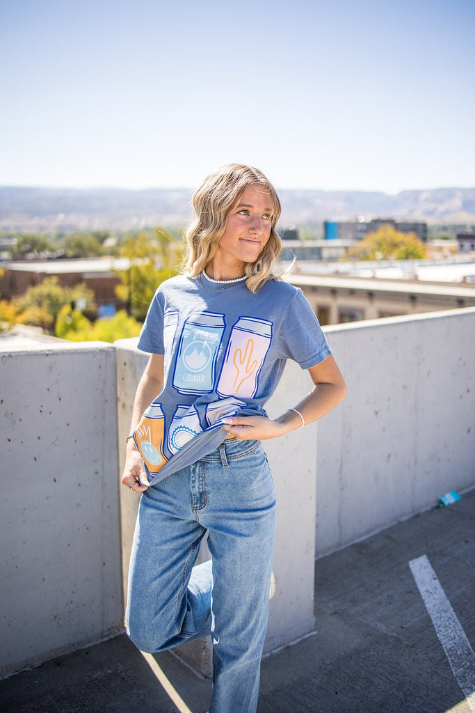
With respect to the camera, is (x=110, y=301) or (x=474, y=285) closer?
(x=474, y=285)

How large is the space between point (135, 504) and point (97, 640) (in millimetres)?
731

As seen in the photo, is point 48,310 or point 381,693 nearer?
point 381,693

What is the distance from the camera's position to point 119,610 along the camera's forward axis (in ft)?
9.46

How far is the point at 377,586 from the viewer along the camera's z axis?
11.1ft

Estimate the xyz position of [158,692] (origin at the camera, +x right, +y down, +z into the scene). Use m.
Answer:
(-0.34, 1.44, 2.46)

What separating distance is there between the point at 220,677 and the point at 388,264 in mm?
36694

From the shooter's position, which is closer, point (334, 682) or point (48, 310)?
point (334, 682)

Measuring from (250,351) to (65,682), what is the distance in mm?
1762

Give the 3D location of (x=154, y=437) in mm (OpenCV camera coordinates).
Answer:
(-275, 267, 1890)

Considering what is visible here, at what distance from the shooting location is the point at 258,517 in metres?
1.80

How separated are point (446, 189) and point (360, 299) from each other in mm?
7304

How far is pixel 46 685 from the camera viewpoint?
96.9 inches

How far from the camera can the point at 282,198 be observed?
83.7 inches

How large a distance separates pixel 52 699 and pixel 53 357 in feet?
4.65

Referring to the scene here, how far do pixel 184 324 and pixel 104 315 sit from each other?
73358 mm

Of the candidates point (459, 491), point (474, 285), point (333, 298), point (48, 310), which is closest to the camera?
point (459, 491)

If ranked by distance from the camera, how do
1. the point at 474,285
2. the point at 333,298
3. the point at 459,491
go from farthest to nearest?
the point at 333,298 > the point at 474,285 > the point at 459,491

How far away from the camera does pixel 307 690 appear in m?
2.50

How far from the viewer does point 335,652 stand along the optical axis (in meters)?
2.78

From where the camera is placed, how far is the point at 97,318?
73.8 m

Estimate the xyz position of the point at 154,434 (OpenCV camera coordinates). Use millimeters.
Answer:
(-272, 257, 1889)

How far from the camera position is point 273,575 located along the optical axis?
8.87 ft
